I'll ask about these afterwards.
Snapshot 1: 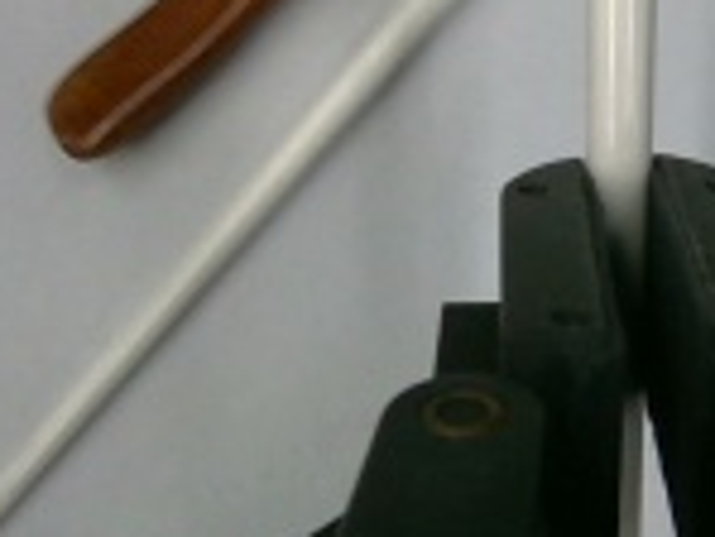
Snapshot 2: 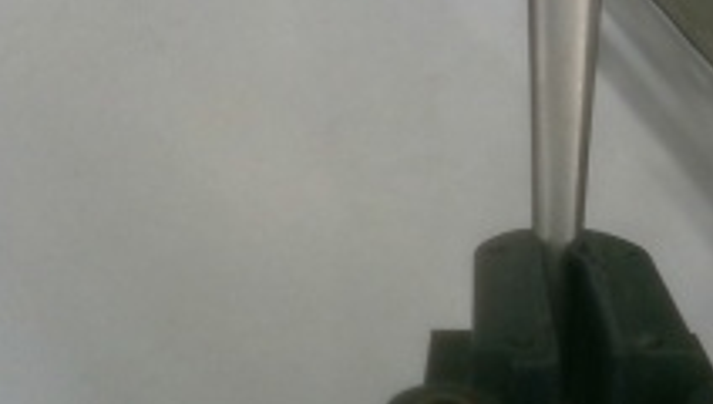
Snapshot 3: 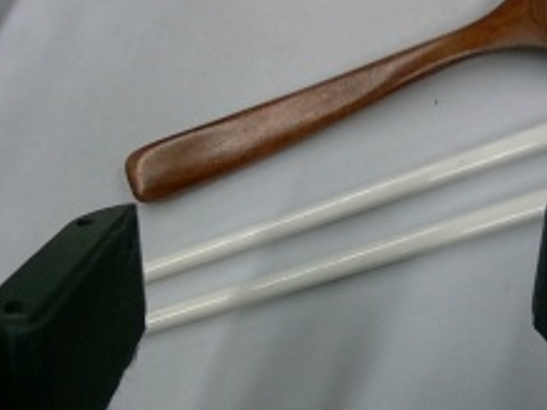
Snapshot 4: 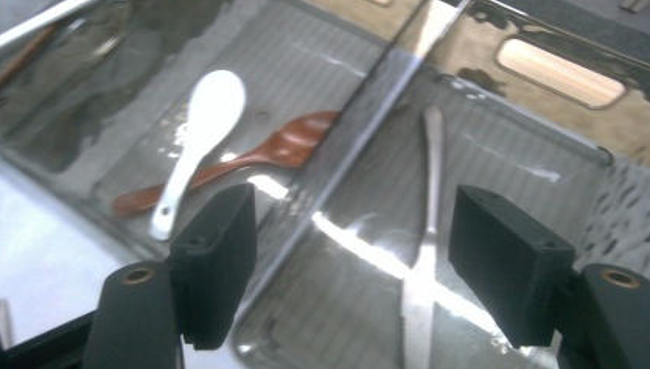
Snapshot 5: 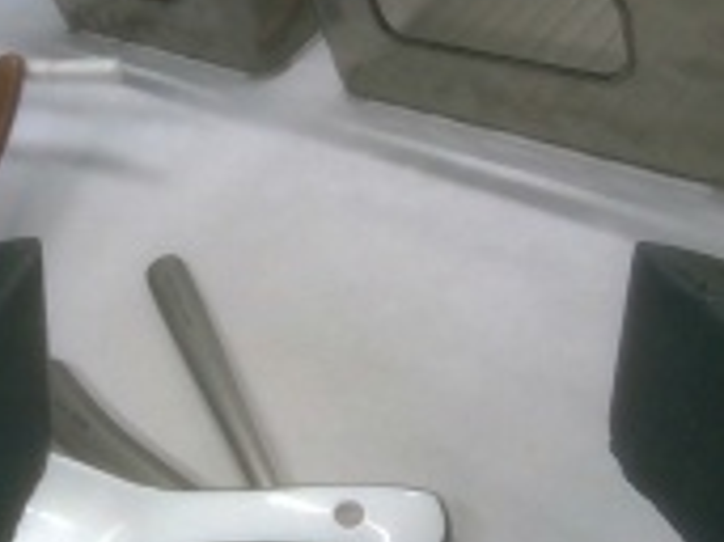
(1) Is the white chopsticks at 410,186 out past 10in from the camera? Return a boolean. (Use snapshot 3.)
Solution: false
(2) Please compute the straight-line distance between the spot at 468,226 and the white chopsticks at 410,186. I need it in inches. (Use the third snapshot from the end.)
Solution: 0.7
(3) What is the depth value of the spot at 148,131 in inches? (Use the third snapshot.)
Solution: 6.3
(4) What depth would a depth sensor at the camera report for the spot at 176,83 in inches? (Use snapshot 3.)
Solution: 6.3
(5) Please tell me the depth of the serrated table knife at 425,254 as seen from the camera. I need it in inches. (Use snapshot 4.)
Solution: 9.2
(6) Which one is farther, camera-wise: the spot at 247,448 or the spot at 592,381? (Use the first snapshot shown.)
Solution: spot at 247,448
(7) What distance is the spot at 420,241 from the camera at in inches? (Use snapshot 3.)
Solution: 5.8
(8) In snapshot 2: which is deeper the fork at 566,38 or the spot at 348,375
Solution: spot at 348,375
